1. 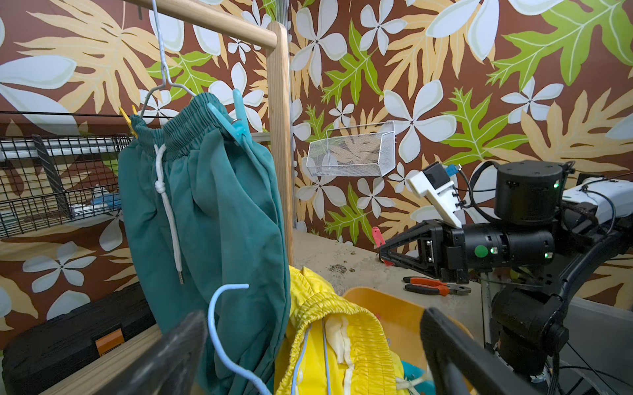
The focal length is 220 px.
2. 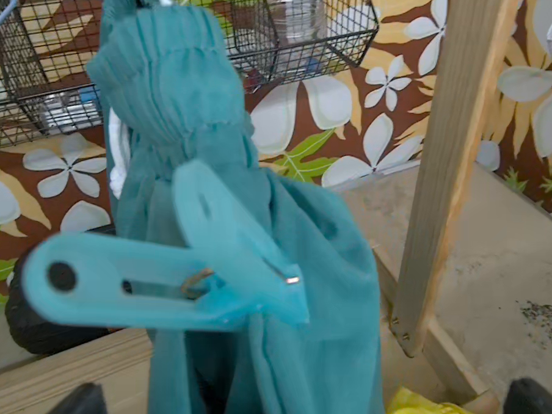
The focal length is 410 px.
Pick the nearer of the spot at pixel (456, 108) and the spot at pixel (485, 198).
spot at pixel (456, 108)
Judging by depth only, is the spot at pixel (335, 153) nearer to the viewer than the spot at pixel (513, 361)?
No
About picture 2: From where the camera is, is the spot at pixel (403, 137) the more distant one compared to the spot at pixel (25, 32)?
Yes
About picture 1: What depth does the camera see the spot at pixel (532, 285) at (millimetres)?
357
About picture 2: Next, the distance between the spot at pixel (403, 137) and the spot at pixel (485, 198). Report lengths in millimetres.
182
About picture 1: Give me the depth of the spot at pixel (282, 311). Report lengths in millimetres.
240
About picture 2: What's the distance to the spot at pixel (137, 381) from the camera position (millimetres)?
502
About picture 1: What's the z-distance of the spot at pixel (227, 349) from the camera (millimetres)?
256
